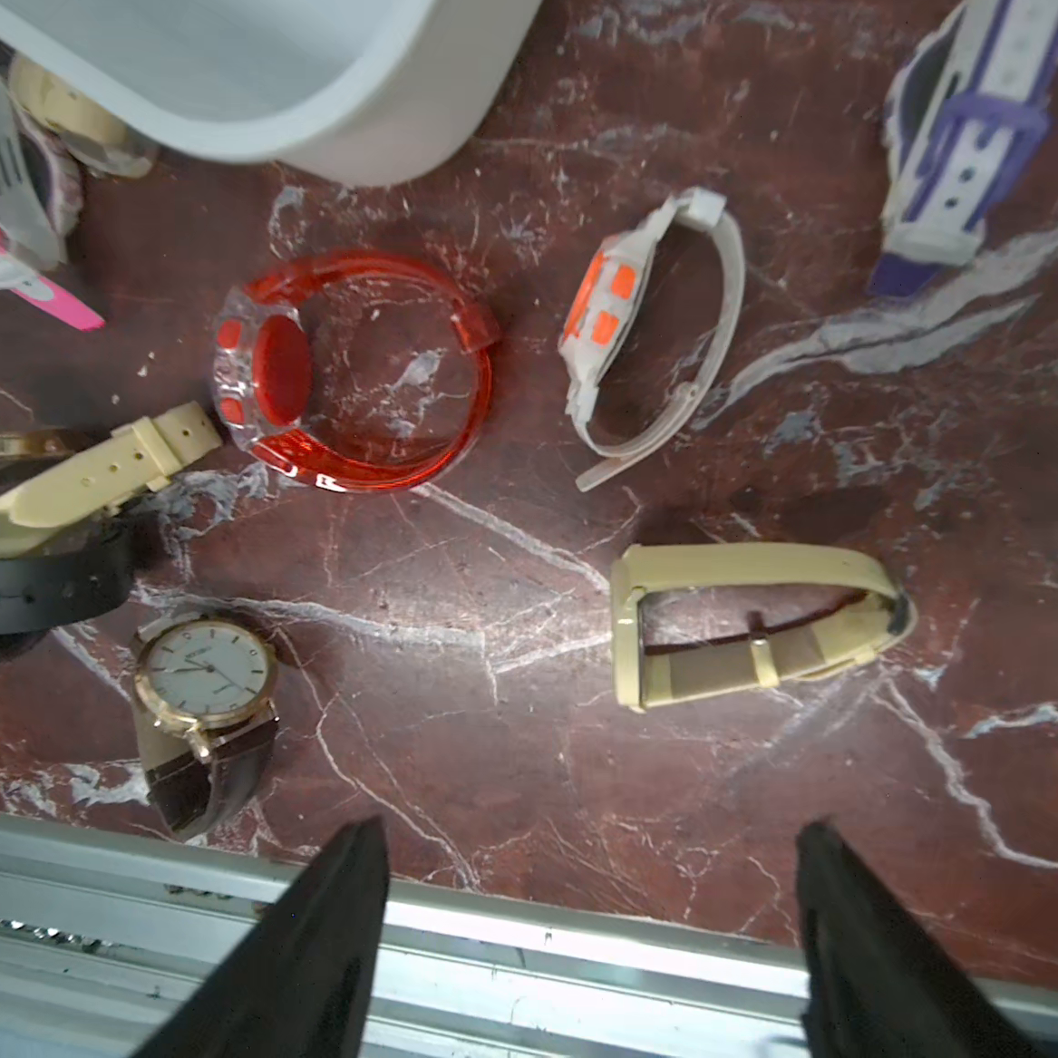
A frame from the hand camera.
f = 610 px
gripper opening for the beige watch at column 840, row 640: 3.8 cm
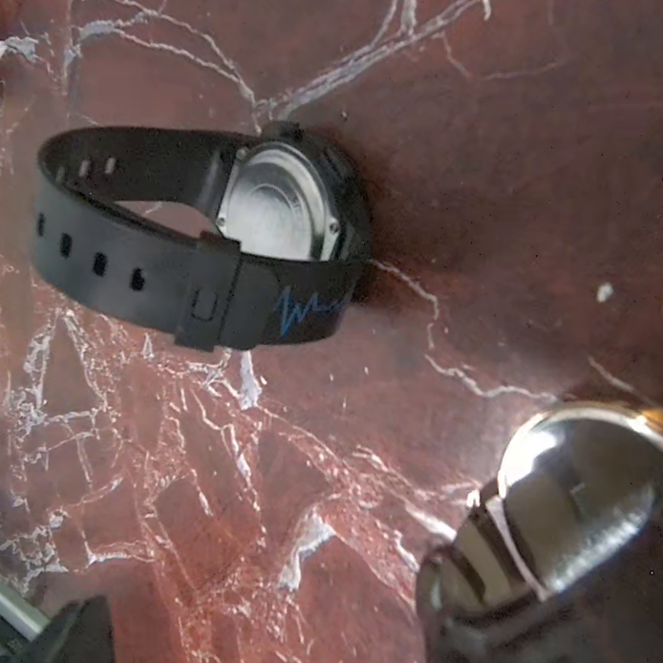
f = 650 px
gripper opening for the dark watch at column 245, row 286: 7.0 cm
